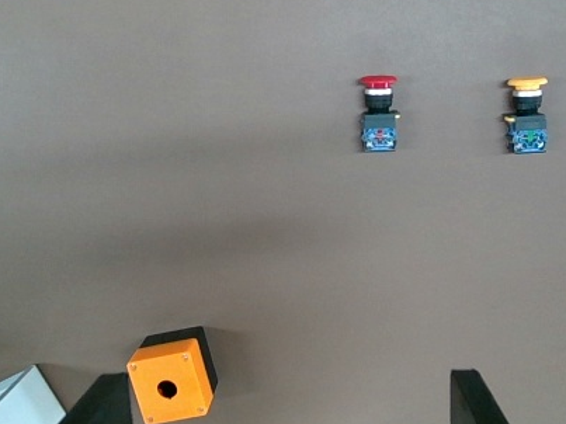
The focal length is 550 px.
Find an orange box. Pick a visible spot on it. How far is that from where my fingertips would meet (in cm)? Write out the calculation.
Where the fingertips would meet: at (290, 381), depth: about 16.4 cm
Orange box: at (172, 371), depth: about 58.2 cm
Ahead = object depth - fingertip depth = 58.2 - 16.4 = 41.8 cm
Right of the fingertips: about -15.5 cm
Down from the fingertips: about 14.2 cm
Distance = sqrt(ahead^2 + right^2 + down^2) = sqrt(41.8^2 + (-15.5)^2 + 14.2^2) = 46.8 cm
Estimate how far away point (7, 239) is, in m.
0.620
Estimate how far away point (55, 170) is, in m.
0.603
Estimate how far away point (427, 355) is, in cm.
64.2
